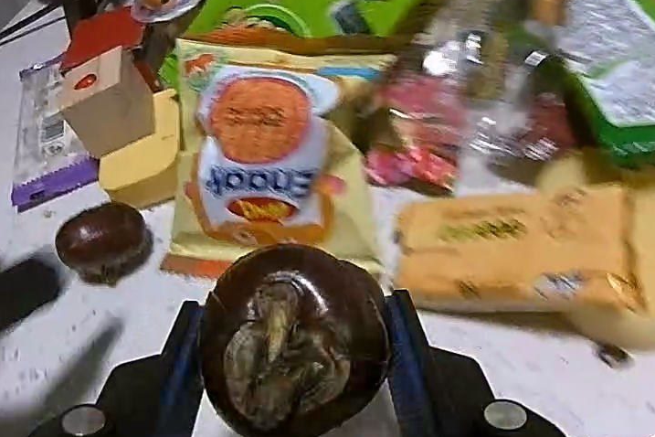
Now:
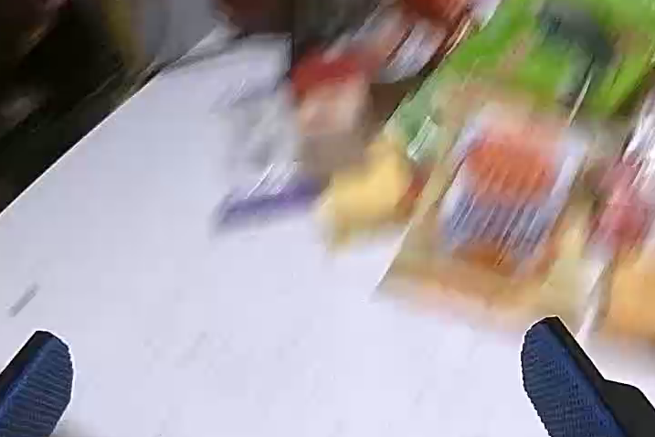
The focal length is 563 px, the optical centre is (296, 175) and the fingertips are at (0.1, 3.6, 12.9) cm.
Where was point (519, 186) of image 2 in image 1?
[275, 129]
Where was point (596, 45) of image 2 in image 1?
out of view
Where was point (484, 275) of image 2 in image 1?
[260, 233]
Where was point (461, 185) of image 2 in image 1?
[214, 134]
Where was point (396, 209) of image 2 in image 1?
[173, 168]
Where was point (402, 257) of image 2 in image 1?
[180, 225]
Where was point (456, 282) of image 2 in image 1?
[238, 248]
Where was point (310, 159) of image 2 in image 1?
[77, 126]
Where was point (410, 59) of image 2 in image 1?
[183, 1]
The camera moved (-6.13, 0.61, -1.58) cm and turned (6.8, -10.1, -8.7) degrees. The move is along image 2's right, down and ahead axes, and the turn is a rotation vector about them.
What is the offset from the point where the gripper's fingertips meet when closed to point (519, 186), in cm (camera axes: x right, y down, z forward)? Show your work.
Match in image 1: (275, 129)
Lens distortion: too large to triangulate
Estimated depth ≈ 21.4 cm
Right of the camera ≈ 9.0 cm
Down from the camera ≈ 0.4 cm
Offset = (right, down, depth) - fingertips = (9.0, 0.4, 21.4) - (0.1, 3.6, 12.9) = (8.9, -3.2, 8.5) cm
Would the fingertips close on that exact spot? no
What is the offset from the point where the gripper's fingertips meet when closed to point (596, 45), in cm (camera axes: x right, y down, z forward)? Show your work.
Match in image 1: out of view, so can't triangulate
Estimated depth ≈ 22.9 cm
Right of the camera ≈ 13.9 cm
Down from the camera ≈ -6.1 cm
Offset = (right, down, depth) - fingertips = (13.9, -6.1, 22.9) - (0.1, 3.6, 12.9) = (13.8, -9.7, 10.0) cm
Would the fingertips close on that exact spot? no
